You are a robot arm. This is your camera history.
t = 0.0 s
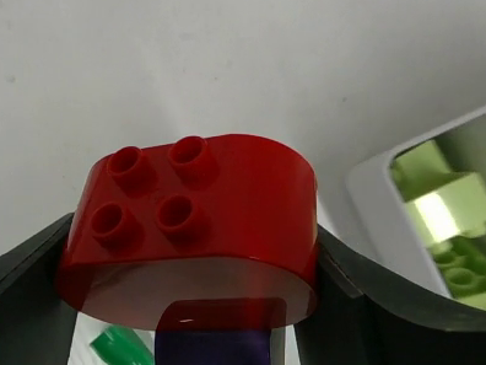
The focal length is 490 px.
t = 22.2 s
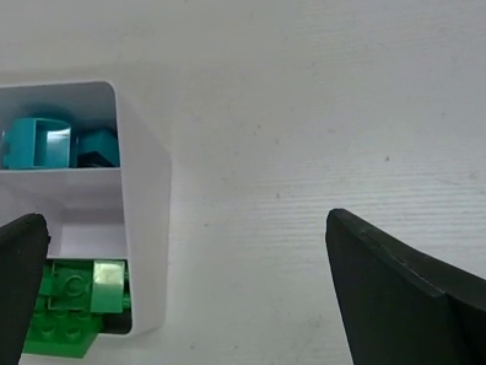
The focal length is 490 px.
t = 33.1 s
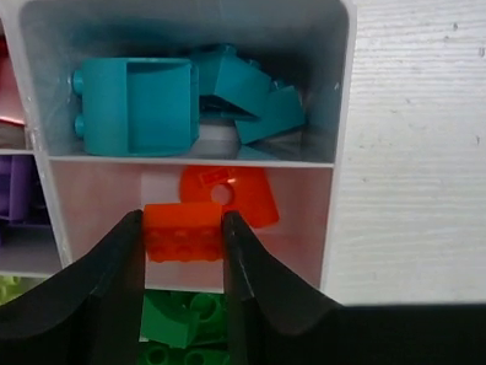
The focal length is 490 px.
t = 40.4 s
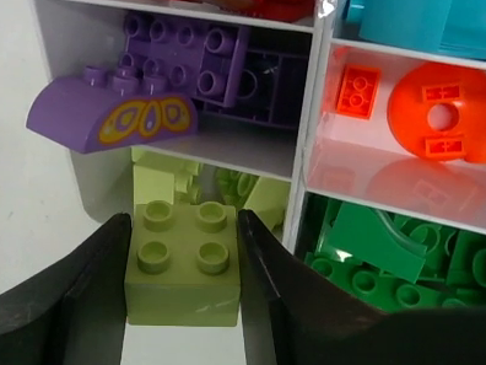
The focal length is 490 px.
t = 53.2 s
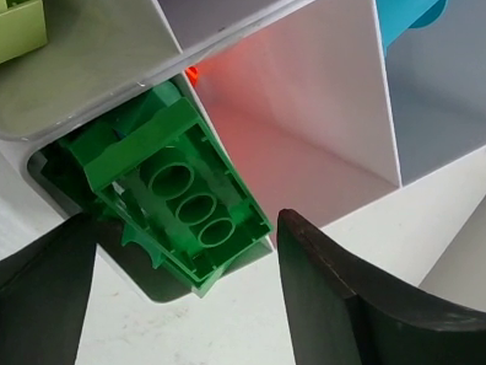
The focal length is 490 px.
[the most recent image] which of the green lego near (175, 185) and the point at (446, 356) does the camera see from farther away the green lego near (175, 185)
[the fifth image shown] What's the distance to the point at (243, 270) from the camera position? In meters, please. 0.348m
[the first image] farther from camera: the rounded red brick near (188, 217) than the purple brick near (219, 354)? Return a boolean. false
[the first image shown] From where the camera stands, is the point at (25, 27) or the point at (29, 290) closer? the point at (29, 290)
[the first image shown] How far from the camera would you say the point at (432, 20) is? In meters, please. 0.265m
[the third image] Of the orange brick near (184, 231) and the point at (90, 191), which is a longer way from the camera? the point at (90, 191)
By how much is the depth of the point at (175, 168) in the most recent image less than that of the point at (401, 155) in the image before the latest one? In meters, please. 0.106m
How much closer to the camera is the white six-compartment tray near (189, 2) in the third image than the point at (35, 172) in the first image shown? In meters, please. 0.122m
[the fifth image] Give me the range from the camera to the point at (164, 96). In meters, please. 0.128m
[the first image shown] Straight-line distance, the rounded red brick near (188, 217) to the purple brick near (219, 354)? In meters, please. 0.043m
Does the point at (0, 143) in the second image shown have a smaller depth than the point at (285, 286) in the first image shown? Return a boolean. false
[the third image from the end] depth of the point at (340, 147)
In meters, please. 0.145m
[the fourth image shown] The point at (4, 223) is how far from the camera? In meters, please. 0.319m
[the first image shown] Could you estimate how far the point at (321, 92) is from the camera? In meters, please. 0.261m
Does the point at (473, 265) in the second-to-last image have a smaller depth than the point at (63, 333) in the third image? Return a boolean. false
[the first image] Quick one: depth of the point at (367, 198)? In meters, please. 0.224m
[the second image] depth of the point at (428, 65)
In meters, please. 0.391m
